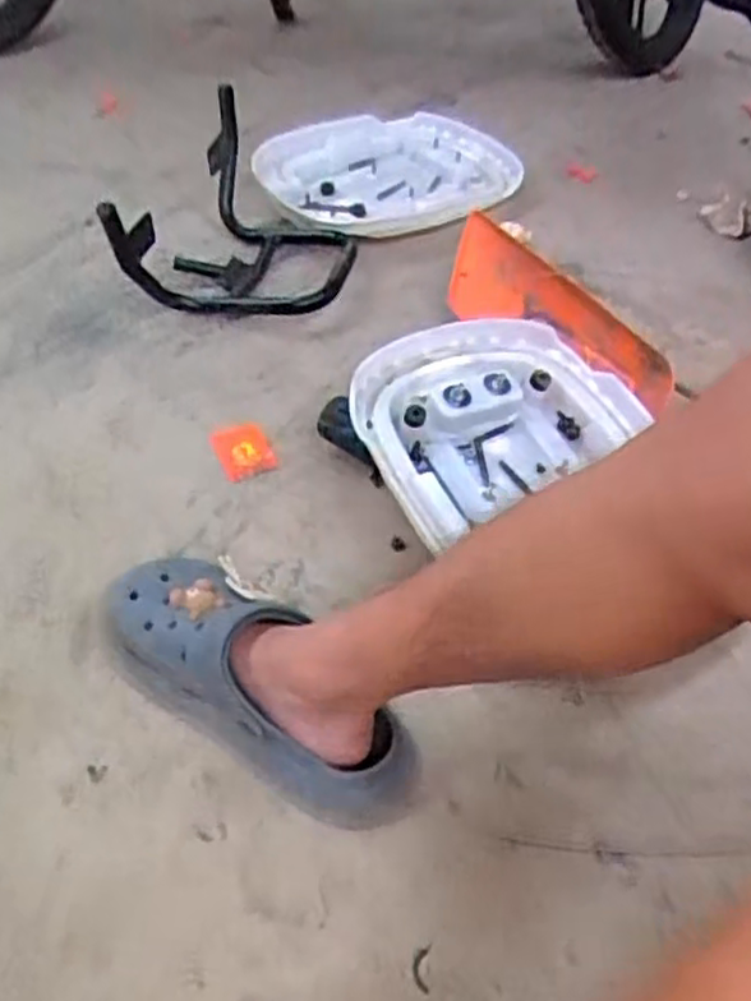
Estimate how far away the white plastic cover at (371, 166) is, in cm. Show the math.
Edges: (259, 183), (524, 167)
Real size ≈ 36.6 cm
Apparent size = √((524 − 259)² + (183 − 167)²) = 265 px
Focal length ≈ 900 px
Distance = focal length × real size ÷ apparent size = 900 × 36.6 ÷ 265 = 124.3 cm
